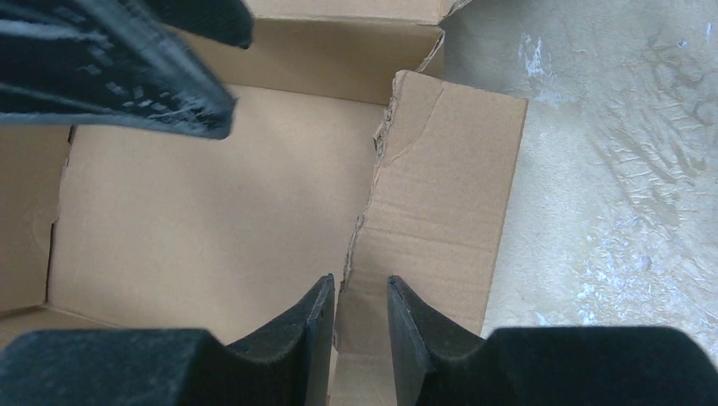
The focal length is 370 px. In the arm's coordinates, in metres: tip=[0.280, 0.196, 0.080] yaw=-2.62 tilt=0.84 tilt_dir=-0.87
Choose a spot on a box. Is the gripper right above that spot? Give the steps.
Box: pixel (170, 230)
Where the gripper would land: (362, 272)
Gap right in the picture: about -0.148 m
Gap up in the picture: about 0.012 m
Picture right, in the arm's axes = (cos(yaw), sin(yaw)) = (cos(-2.62), sin(-2.62)) = (-0.867, -0.498)
Picture up, in the arm's axes = (-sin(yaw), cos(yaw)) = (0.498, -0.867)
Move = gap right * picture right + gap up * picture up = -0.148 * (-0.867, -0.498) + 0.012 * (0.498, -0.867) = (0.134, 0.063) m
New position = tip + move = (0.280, 0.196) + (0.134, 0.063) = (0.414, 0.259) m
Distance to move = sqrt(0.134^2 + 0.063^2) = 0.148 m
Lined up (within 0.02 m)? 0.148 >= 0.02, so no
